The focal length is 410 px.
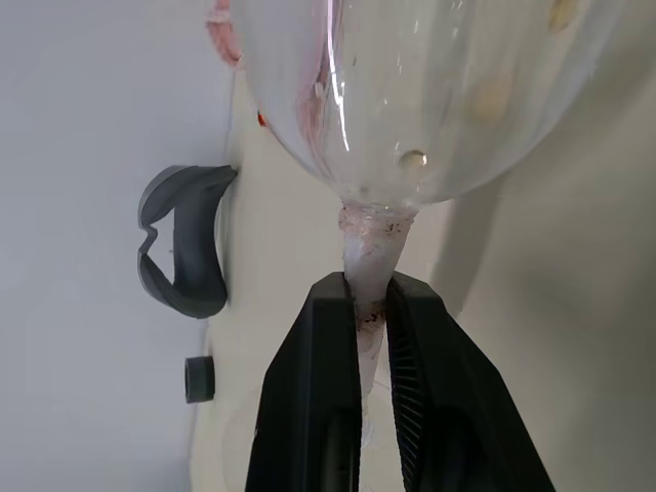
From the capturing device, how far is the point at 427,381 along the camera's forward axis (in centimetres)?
6.2

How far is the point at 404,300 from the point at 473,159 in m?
0.029

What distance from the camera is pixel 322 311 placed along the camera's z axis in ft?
0.247

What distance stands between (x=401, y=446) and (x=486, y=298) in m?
0.058

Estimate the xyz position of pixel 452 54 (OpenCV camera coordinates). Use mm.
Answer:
(20, -29, 61)

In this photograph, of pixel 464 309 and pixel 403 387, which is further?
pixel 464 309

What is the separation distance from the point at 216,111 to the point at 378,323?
0.441 m

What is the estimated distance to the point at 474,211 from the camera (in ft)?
0.403

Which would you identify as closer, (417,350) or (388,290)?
(417,350)

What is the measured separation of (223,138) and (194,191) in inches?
4.31

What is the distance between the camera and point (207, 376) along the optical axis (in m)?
0.547

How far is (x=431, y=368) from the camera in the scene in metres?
0.064

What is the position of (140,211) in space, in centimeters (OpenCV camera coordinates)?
(-18.5, -3.6, 40.5)

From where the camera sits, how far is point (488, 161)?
0.071 meters

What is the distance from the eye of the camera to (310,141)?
0.075m

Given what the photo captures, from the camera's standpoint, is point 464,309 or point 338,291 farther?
point 464,309

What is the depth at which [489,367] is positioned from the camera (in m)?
0.066

